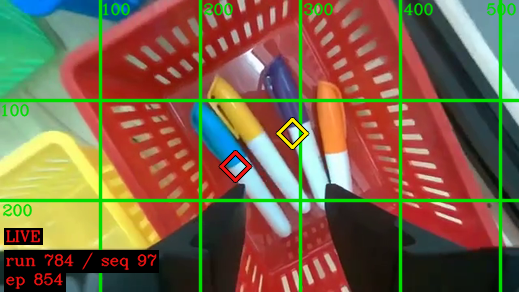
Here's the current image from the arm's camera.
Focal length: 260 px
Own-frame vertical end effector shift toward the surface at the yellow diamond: Up.
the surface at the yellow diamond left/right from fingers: Right: 0.7 cm.
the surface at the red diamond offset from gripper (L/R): Left: 2.3 cm.
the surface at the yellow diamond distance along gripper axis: 3.8 cm.
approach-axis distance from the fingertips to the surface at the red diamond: 2.9 cm.
